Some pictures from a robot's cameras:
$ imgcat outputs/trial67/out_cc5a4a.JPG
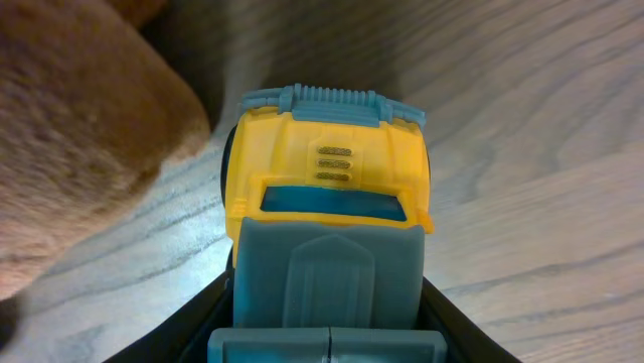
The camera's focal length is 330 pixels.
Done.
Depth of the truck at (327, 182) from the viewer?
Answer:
8.1 centimetres.
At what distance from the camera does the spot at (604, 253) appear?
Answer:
15.3 centimetres.
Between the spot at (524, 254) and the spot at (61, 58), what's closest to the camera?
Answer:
The spot at (61, 58).
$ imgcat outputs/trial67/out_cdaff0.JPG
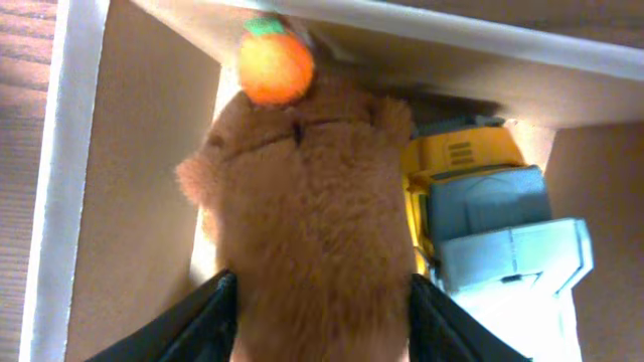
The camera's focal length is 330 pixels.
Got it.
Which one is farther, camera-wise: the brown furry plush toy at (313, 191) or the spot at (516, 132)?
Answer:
The spot at (516, 132).
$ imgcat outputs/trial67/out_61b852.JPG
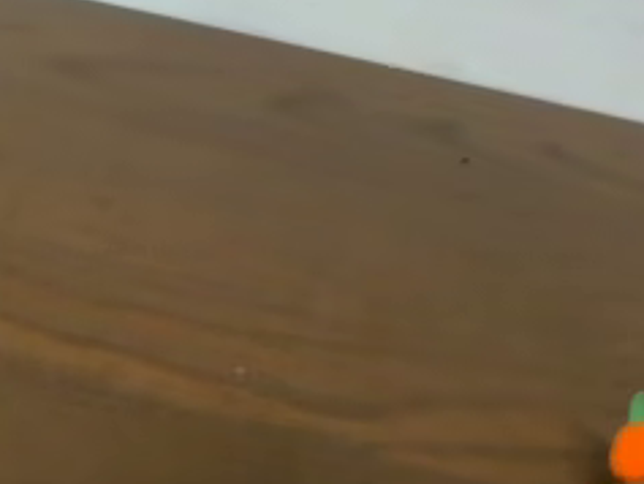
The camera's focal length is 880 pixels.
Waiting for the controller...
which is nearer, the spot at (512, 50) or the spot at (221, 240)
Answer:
The spot at (221, 240).
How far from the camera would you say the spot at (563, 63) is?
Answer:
60.3 centimetres.
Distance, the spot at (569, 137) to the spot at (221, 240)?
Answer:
27.5 centimetres.
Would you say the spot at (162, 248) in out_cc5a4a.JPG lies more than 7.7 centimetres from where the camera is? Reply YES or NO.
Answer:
YES.
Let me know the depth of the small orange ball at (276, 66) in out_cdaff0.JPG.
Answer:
8.5 centimetres.
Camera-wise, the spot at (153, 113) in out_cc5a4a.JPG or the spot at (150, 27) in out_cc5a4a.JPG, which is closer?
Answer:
The spot at (153, 113) in out_cc5a4a.JPG.
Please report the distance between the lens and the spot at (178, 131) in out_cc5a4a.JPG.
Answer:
9.8 centimetres.
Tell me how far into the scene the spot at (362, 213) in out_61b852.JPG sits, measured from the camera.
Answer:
44.4 centimetres.
